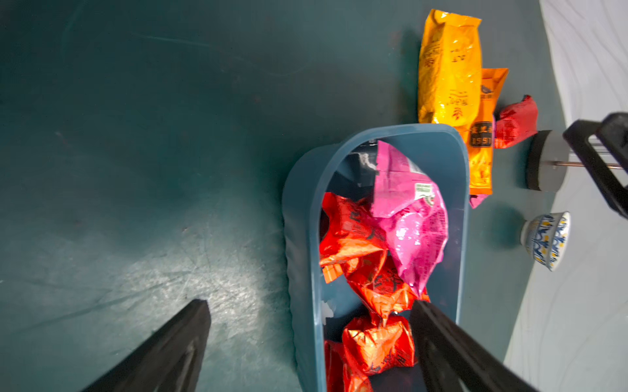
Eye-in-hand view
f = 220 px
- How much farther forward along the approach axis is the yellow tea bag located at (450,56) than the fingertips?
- 0.173 metres
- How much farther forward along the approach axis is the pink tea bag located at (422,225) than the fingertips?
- 0.081 metres
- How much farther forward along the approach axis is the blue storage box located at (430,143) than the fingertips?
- 0.114 metres
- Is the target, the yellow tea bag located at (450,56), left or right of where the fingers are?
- right
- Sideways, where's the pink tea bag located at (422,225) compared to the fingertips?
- right by 0.087 metres
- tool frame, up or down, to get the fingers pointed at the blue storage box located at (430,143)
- up
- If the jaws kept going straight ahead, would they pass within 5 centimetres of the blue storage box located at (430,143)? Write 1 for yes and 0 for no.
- 0
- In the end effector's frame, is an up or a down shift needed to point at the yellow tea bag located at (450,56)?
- up
